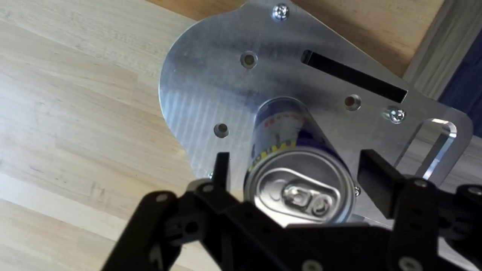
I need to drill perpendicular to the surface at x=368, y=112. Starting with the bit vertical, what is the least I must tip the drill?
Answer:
Approx. 0 degrees.
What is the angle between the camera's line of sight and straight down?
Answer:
Approx. 18 degrees.
